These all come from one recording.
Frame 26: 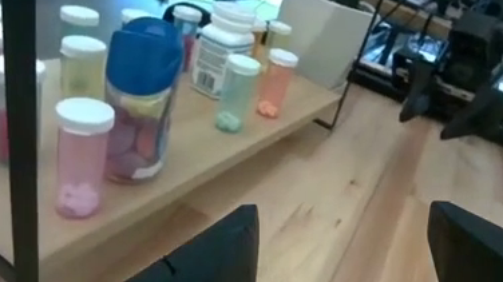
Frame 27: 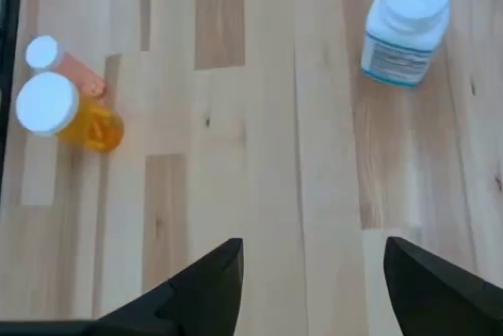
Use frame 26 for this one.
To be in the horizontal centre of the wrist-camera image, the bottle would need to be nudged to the right.
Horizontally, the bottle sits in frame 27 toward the right.
